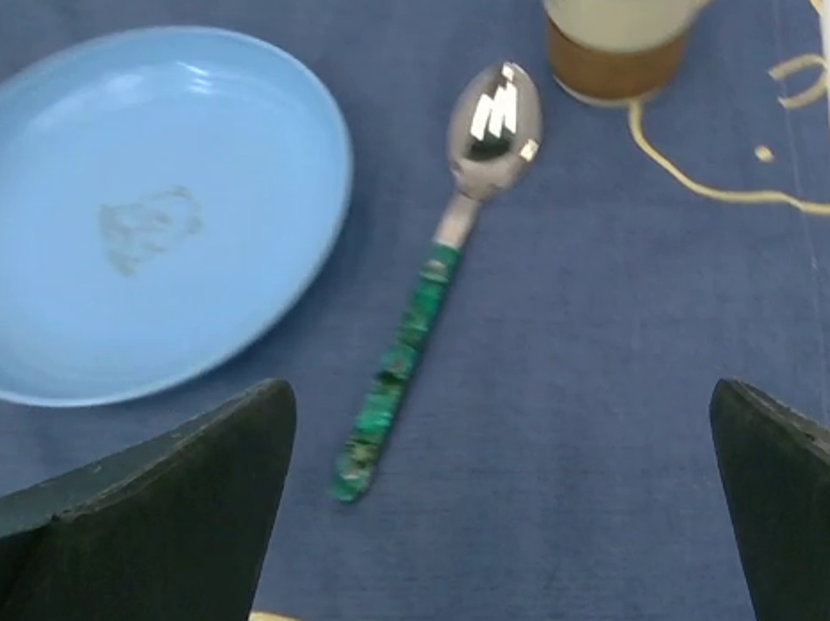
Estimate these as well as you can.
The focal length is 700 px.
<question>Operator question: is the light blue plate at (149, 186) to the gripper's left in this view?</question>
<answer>yes</answer>
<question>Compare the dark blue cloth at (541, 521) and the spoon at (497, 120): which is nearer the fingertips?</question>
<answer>dark blue cloth</answer>
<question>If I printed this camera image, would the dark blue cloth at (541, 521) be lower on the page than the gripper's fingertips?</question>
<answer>yes</answer>
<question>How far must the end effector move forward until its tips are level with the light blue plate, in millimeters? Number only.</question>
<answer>180</answer>
